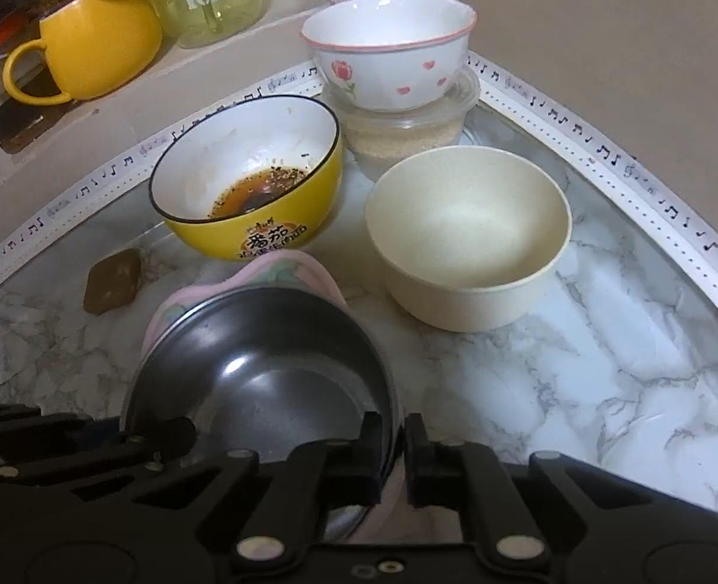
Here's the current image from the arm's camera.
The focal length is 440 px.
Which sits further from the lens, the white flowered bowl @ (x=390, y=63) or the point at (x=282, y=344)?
Between the point at (x=282, y=344) and the white flowered bowl @ (x=390, y=63), the object deeper in the scene is the white flowered bowl @ (x=390, y=63).

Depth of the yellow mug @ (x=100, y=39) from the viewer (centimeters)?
The depth of the yellow mug @ (x=100, y=39) is 23.1 cm.

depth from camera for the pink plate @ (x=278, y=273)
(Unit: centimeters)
From the viewpoint of this photo, the pink plate @ (x=278, y=273) is 19.0 cm away.

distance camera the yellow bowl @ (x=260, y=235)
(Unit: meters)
From where the picture was taken, the yellow bowl @ (x=260, y=235) is about 0.243 m away.

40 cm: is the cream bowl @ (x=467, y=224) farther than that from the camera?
Nope.

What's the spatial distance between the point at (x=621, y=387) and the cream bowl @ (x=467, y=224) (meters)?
The segment joining the point at (x=621, y=387) and the cream bowl @ (x=467, y=224) has a length of 0.146 m.

